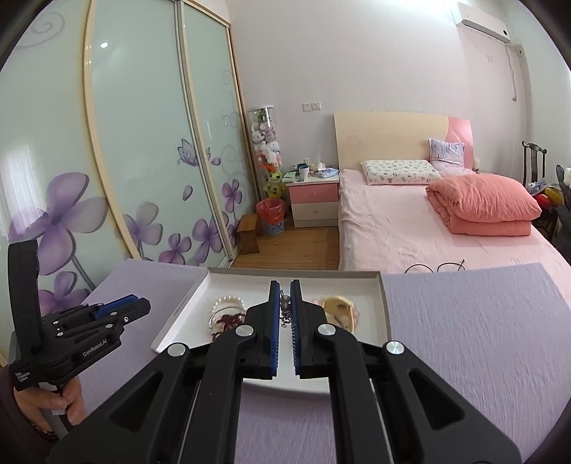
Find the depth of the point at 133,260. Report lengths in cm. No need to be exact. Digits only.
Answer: 56
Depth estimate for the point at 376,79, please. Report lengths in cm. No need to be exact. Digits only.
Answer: 158
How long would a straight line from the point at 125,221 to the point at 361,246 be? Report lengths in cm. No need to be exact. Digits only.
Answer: 111
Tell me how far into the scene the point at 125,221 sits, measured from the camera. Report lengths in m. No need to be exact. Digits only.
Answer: 0.83
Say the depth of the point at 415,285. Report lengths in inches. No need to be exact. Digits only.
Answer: 13
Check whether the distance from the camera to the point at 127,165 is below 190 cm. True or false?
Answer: true
